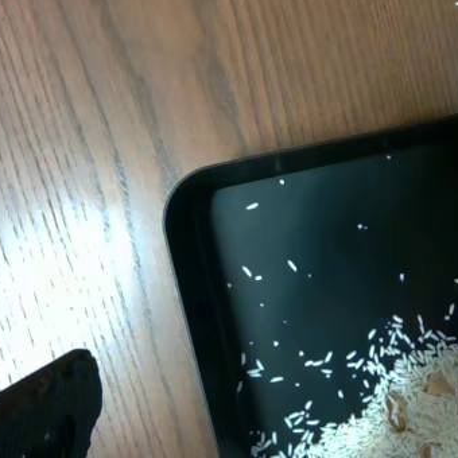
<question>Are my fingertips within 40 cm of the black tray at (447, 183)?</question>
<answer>yes</answer>
